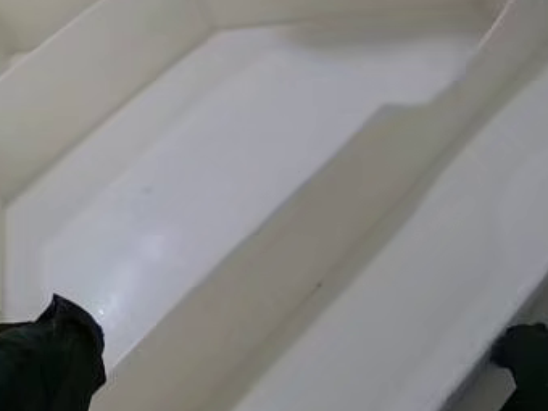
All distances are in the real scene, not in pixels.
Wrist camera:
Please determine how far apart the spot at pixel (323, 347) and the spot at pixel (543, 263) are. about 5.5 cm
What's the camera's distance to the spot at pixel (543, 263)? about 10.6 cm
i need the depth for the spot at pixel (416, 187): about 16.4 cm
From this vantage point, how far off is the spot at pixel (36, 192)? about 21.0 cm
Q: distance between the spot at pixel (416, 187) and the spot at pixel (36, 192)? about 12.1 cm
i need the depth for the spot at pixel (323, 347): about 14.4 cm
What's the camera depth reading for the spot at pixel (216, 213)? about 18.3 cm
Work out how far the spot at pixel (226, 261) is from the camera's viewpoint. about 13.3 cm
